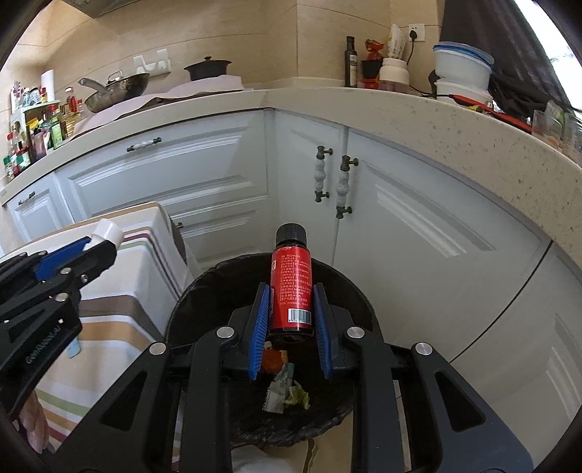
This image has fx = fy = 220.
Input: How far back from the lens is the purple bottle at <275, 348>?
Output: Can't see any purple bottle
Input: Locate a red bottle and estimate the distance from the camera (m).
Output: <291, 287>, 0.113 meters
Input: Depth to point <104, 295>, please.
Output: 0.191 meters
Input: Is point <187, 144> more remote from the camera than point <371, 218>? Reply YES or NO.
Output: YES
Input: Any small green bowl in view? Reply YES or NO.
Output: NO
